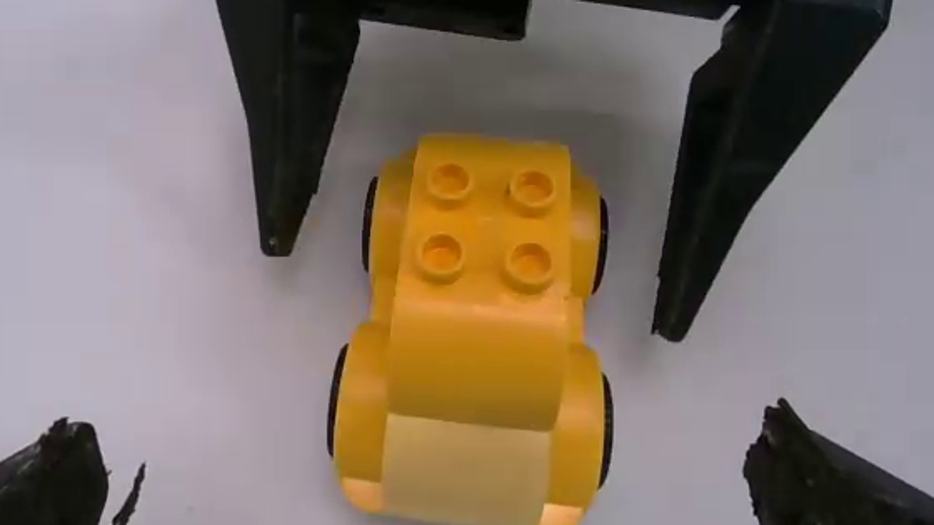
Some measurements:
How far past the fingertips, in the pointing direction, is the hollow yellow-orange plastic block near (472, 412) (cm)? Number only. 2.4
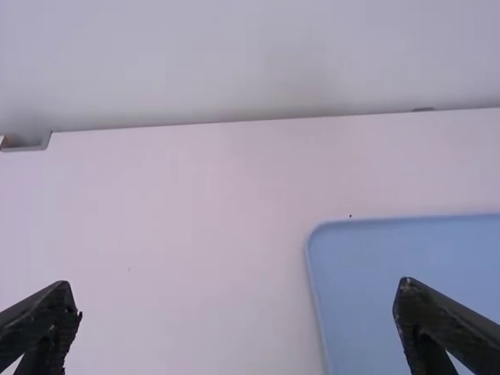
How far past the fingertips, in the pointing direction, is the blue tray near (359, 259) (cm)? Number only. 20.0
